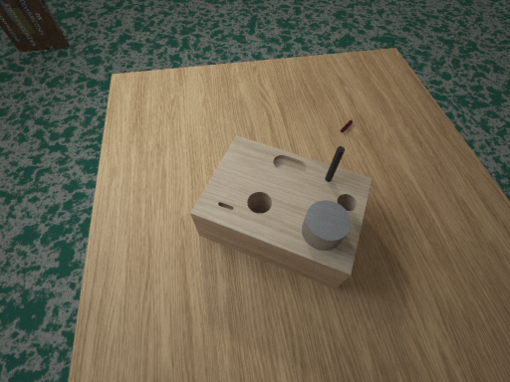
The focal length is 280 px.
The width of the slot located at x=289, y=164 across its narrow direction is 1 in.
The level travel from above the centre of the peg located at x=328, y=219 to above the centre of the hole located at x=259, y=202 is 3 in.
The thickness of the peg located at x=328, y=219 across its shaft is 2 in.
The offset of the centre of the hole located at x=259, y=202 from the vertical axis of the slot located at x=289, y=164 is 3 in.
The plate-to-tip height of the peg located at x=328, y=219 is 1 in.
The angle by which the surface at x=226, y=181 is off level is 0°.
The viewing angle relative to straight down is 32°.
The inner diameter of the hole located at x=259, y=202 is 1 in.
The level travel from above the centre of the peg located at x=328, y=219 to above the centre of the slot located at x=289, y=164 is 4 in.
